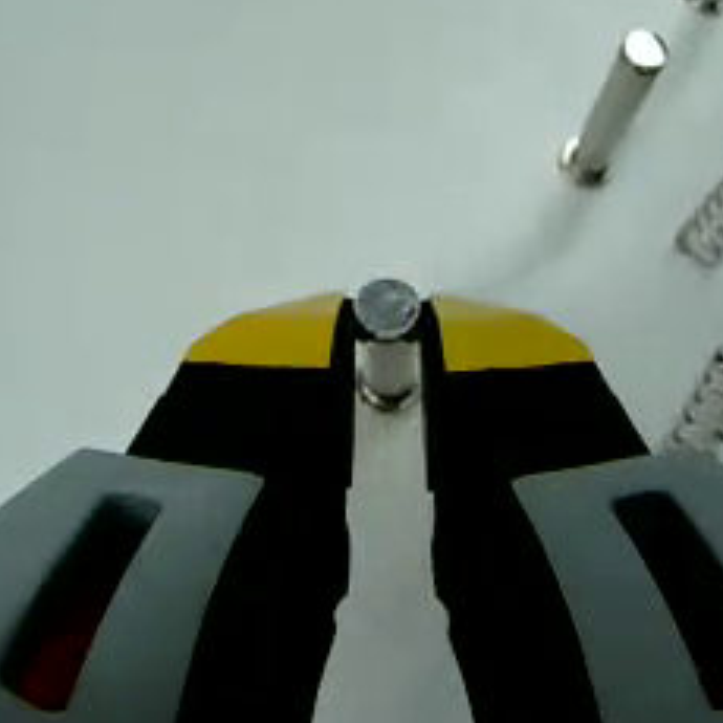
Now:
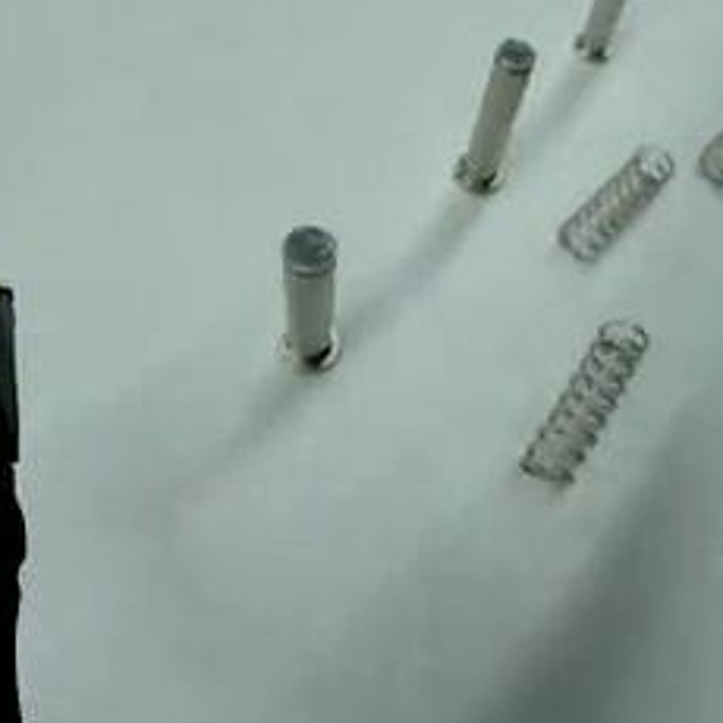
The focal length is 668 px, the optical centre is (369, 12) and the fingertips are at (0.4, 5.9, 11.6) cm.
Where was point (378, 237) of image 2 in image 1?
[482, 241]
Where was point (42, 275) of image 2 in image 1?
[143, 274]
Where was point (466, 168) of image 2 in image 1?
[576, 159]
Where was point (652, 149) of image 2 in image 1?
out of view
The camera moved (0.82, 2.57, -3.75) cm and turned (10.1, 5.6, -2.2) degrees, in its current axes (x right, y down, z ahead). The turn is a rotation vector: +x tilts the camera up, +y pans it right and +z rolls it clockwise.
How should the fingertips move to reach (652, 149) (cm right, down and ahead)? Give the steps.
Same point in image 1: out of view, so can't triangulate
Estimated depth ~ 22.0 cm
Right of the camera ~ 10.1 cm
Down from the camera ~ 4.9 cm
Offset = (right, down, depth) - fingertips = (10.1, 4.9, 22.0) - (0.4, 5.9, 11.6) = (9.7, -1.0, 10.4) cm
Would closing now pinch that exact spot? no
